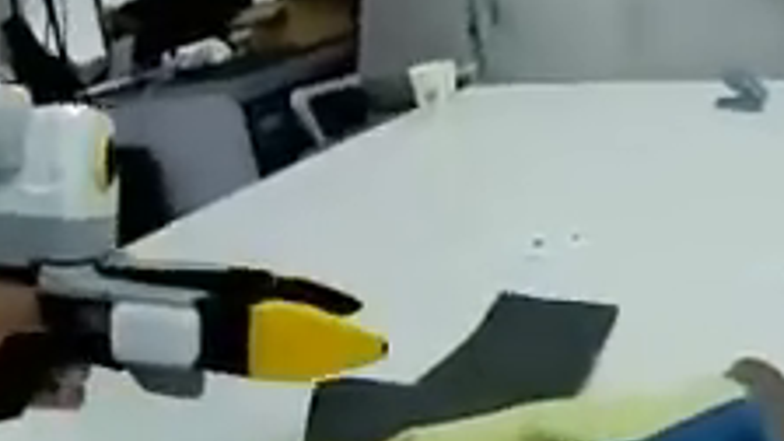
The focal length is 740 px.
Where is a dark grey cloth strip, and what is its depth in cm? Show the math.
Pixel: (533, 355)
Edges: (310, 406), (610, 325)
Apparent size = √((610 - 310)² + (406 - 325)²) = 311 px
Physical size ≈ 20.0 cm
Depth = focal length · physical size / apparent size = 740 · 20.0 / 311 = 47.6 cm
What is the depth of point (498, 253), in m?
0.619
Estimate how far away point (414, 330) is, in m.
0.515
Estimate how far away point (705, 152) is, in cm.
79.5
